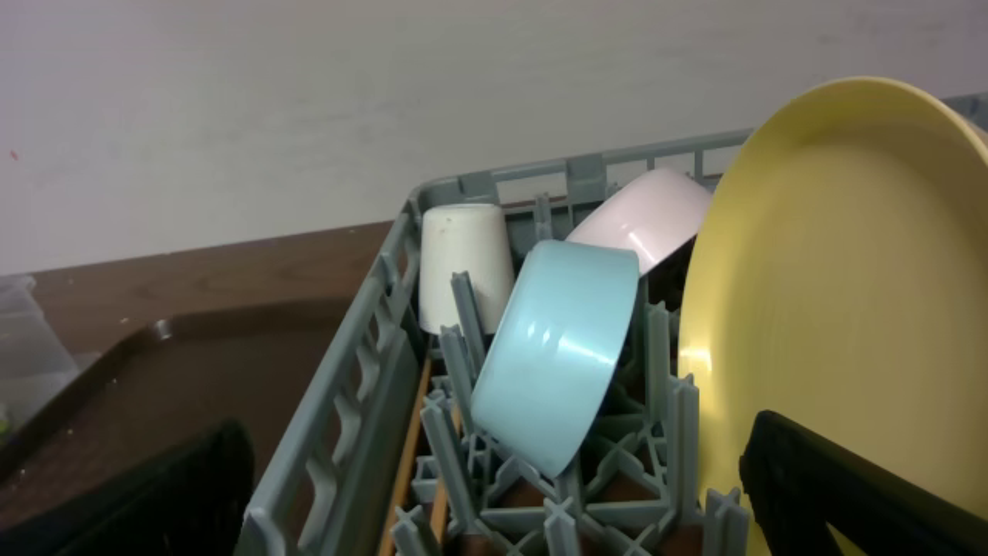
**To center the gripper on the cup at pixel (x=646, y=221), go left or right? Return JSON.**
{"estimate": "right"}

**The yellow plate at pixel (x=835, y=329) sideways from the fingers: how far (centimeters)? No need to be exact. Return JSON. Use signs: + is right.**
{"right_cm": 13}

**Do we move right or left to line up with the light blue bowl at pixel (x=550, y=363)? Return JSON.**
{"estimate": "right"}

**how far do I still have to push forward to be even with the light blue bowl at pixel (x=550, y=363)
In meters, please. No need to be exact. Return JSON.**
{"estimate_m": 0.10}

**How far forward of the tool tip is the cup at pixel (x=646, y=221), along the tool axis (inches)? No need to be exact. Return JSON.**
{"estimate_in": 8}

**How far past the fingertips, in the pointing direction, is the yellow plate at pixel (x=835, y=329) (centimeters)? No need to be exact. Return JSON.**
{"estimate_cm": 9}

